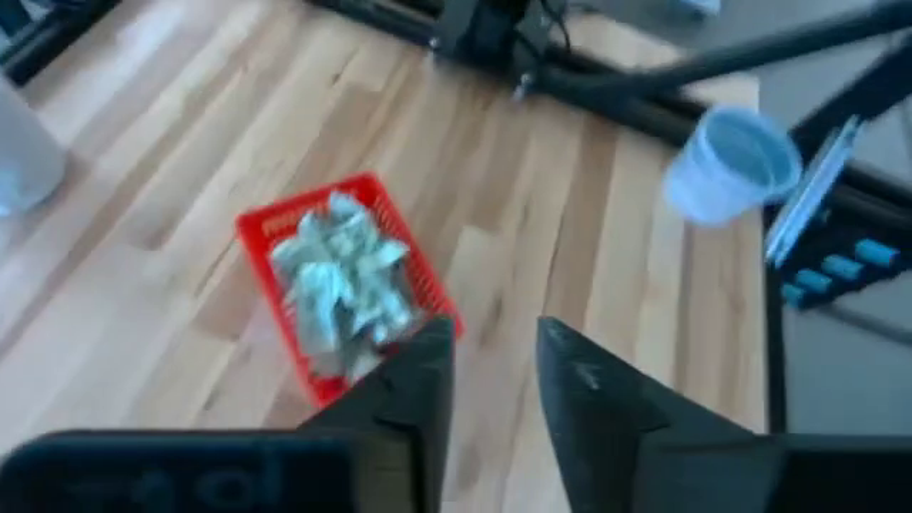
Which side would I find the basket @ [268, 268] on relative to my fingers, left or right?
left
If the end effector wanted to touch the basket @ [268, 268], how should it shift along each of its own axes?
14.7 cm left, 6.2 cm down, 21.0 cm forward
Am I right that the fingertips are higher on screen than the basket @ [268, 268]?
no
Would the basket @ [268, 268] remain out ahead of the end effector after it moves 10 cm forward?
yes
